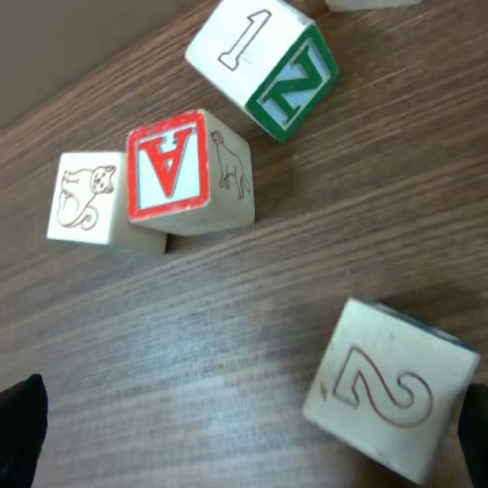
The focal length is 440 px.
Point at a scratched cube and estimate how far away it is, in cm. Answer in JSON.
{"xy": [397, 366], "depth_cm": 9.6}
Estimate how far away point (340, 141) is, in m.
0.140
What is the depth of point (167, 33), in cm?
17.9
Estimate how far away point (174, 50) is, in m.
0.176
